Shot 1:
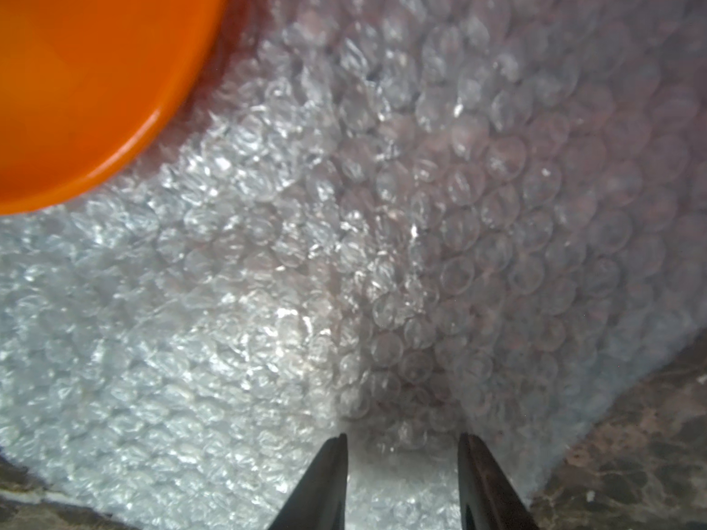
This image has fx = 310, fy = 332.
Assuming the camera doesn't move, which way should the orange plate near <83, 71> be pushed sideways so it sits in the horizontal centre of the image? right
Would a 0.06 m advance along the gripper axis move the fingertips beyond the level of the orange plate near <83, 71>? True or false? true
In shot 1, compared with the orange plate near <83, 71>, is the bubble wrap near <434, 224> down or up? down
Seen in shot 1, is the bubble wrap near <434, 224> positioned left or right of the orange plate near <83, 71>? right
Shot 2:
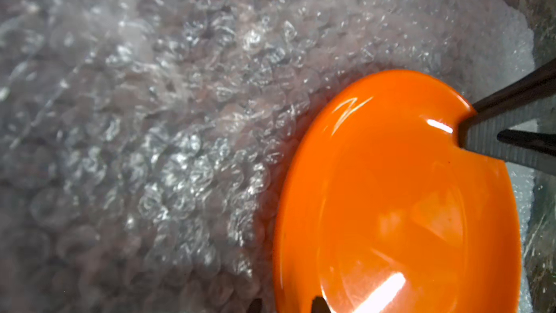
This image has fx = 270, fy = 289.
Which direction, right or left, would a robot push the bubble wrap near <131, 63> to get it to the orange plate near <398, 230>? right
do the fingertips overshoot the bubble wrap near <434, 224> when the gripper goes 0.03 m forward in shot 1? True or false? true
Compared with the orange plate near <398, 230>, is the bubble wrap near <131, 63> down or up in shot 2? up
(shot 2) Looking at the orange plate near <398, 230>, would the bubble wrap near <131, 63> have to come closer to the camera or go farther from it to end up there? farther
